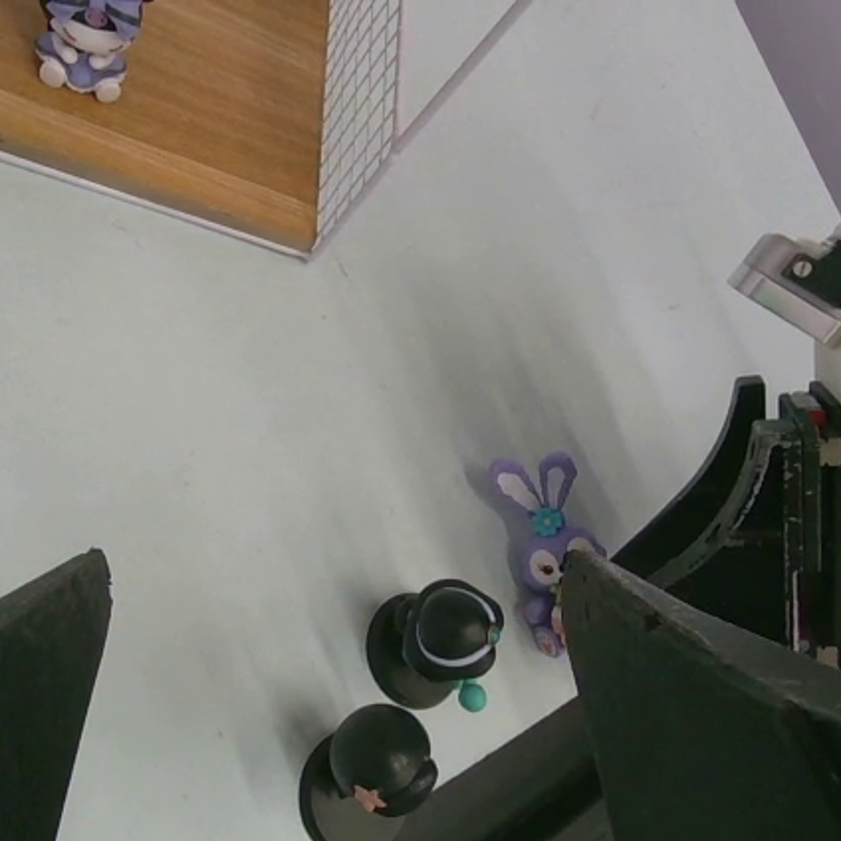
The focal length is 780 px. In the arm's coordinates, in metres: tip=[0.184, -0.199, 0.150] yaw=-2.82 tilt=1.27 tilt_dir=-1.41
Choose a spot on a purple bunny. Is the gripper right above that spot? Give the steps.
Purple bunny: at (538, 560)
Going straight down, the gripper lands at: (141, 659)
Gap right in the image: about 0.169 m
Gap up in the image: about 0.051 m
Image right, in the arm's axes = (cos(yaw), sin(yaw)) = (cos(-2.82), sin(-2.82)) = (-0.949, -0.316)
Image up, in the arm's axes = (-sin(yaw), cos(yaw)) = (0.316, -0.949)
Move = gap right * image right + gap up * image up = 0.169 * (-0.949, -0.316) + 0.051 * (0.316, -0.949) = (-0.144, -0.102) m
New position = tip + move = (0.184, -0.199) + (-0.144, -0.102) = (0.040, -0.301) m
Distance to move = sqrt((-0.144)^2 + (-0.102)^2) = 0.176 m
Lined up (within 0.02 m)? 0.176 >= 0.02, so no
